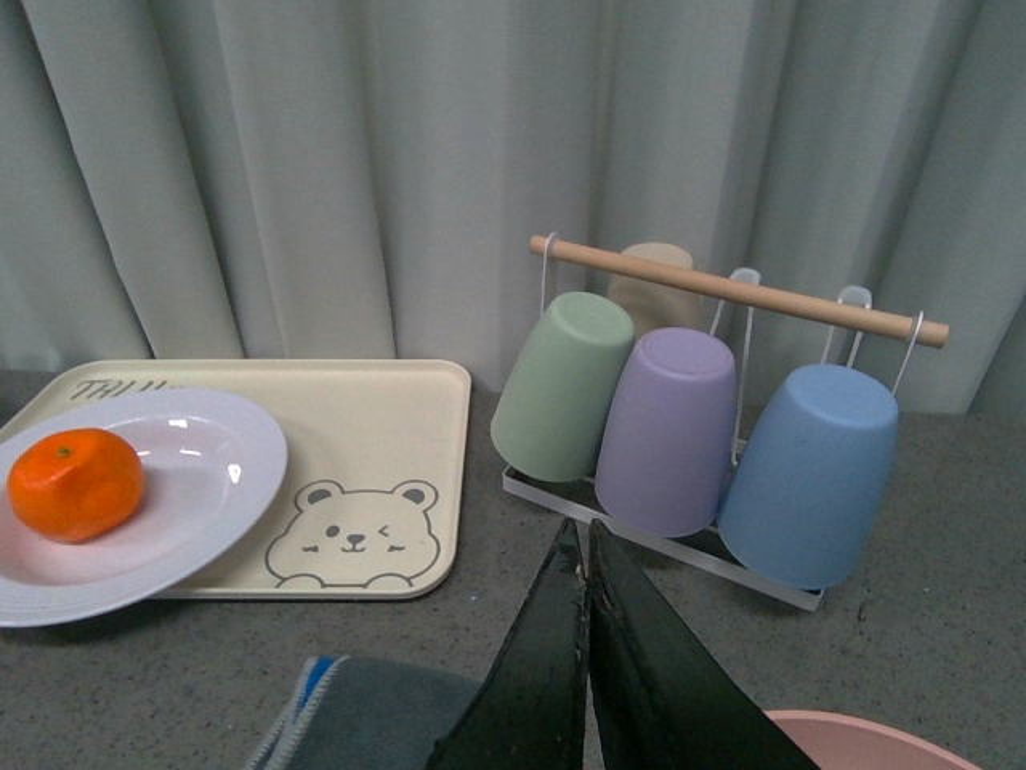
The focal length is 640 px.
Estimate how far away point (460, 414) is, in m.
0.554
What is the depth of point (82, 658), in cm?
36.2
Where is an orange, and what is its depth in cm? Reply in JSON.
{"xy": [76, 482], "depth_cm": 39.9}
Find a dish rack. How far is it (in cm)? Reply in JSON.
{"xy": [853, 313], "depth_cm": 35.1}
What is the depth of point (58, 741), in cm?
32.3
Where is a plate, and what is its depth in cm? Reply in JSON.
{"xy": [212, 449], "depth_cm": 50.0}
